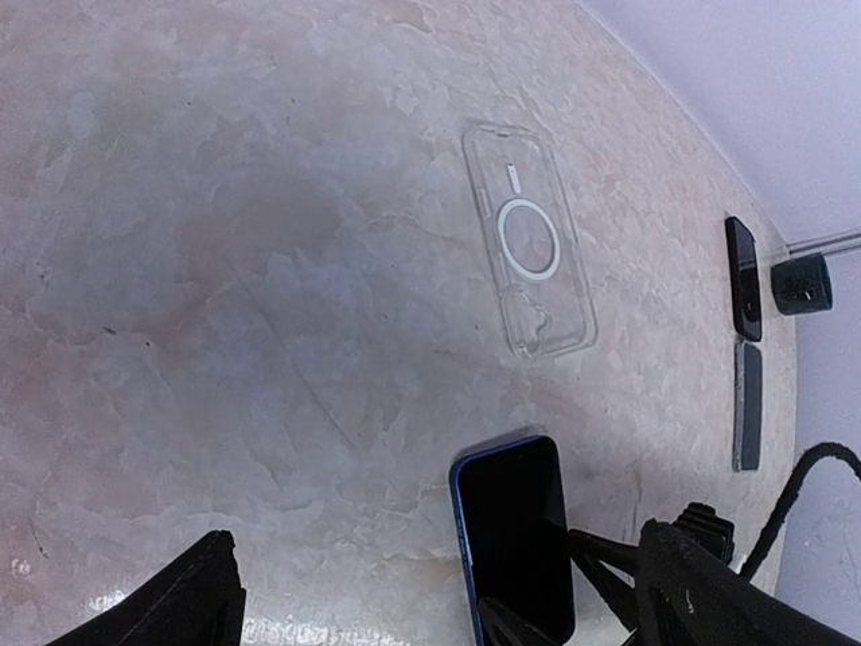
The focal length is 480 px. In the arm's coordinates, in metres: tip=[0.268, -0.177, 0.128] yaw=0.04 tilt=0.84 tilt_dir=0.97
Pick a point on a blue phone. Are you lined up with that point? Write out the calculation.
Blue phone: at (506, 487)
Going straight down, the gripper lands at: (282, 484)
Offset right in the picture ≈ 0.124 m
Offset up in the picture ≈ -0.012 m
Picture right, in the arm's axes = (cos(yaw), sin(yaw)) = (cos(0.04), sin(0.04)) = (0.999, 0.040)
Picture up, in the arm's axes = (-sin(yaw), cos(yaw)) = (-0.040, 0.999)
Move = offset right × picture right + offset up × picture up = 0.124 × (0.999, 0.040) + (-0.012) × (-0.040, 0.999) = (0.124, -0.007) m
Target = tip + move = (0.268, -0.177) + (0.124, -0.007) = (0.392, -0.184) m
Distance to move = √(0.124² + (-0.007)²) = 0.124 m
Lined up (within 0.02 m)? 0.124 ≥ 0.02, so no
